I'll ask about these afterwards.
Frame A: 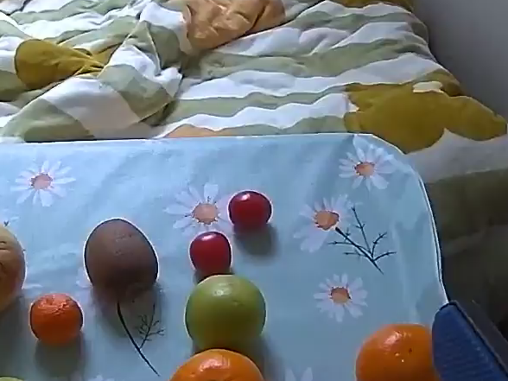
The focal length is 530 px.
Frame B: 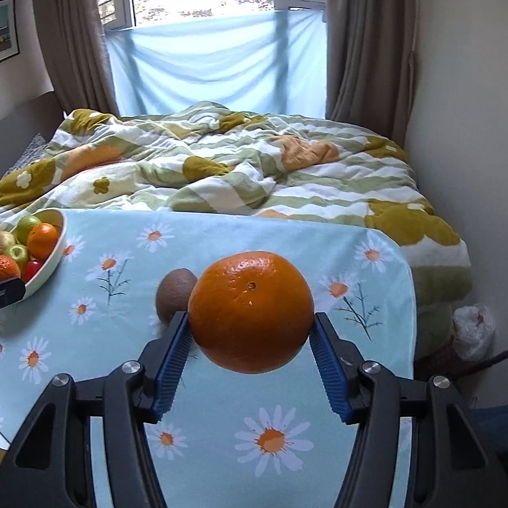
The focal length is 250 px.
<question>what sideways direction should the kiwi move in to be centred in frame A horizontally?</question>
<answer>right</answer>
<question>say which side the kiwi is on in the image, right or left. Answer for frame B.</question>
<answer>left</answer>
